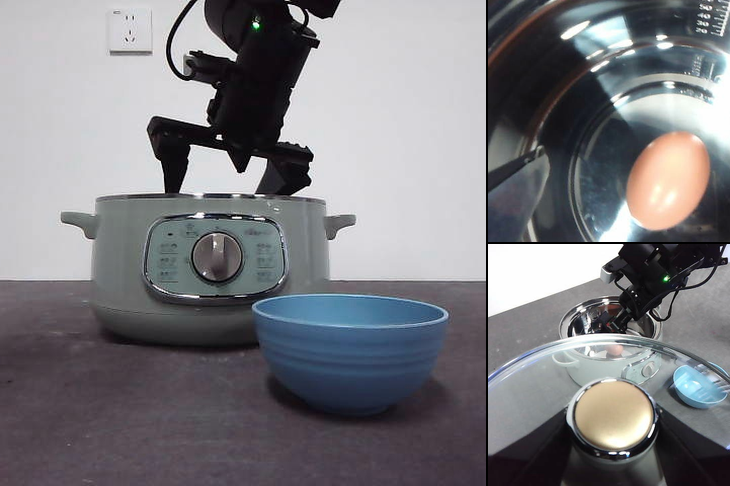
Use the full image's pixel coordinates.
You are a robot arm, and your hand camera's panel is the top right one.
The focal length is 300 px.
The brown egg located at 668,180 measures 4 cm across.
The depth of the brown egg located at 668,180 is 16 cm.
